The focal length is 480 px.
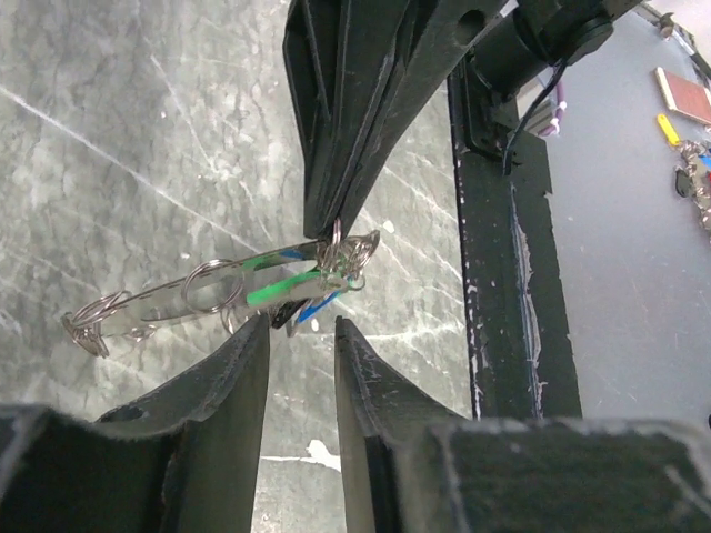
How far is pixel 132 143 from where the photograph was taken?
292 millimetres

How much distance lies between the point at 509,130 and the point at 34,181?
407 millimetres

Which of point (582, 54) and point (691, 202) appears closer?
point (582, 54)

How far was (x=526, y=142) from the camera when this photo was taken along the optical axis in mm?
507

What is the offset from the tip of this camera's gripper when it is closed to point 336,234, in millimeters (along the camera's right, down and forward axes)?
(10, -29, 17)

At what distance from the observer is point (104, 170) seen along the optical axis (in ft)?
0.91

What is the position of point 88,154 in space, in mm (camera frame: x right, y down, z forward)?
(-160, -67, 276)

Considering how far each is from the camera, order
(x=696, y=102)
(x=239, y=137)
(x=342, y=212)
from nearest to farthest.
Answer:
(x=342, y=212)
(x=239, y=137)
(x=696, y=102)

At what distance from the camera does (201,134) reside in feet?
1.05

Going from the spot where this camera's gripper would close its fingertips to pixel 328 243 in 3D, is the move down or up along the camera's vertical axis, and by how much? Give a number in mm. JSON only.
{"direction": "up", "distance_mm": 26}

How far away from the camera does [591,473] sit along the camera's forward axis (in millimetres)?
33

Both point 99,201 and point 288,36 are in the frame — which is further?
point 99,201

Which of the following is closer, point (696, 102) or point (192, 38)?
point (192, 38)

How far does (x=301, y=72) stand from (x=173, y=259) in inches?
6.17

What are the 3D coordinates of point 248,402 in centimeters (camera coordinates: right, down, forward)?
(-2.3, 2.9, 10.2)

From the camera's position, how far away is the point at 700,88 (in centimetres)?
80.2

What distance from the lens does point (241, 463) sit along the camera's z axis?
9.4cm

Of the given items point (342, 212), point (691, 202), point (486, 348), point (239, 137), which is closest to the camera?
point (342, 212)

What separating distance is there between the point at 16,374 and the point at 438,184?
1.102ft

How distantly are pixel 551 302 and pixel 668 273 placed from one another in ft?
0.74

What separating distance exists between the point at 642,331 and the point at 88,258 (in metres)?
0.52

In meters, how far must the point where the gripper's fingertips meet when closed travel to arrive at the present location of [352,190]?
0.05

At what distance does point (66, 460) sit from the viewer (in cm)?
3.5

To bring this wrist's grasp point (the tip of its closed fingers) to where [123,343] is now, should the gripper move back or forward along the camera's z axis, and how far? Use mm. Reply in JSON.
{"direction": "forward", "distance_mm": 107}

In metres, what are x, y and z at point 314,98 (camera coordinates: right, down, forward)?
(-0.015, -0.061, 0.174)

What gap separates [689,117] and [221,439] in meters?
0.88

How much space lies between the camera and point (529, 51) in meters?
0.45
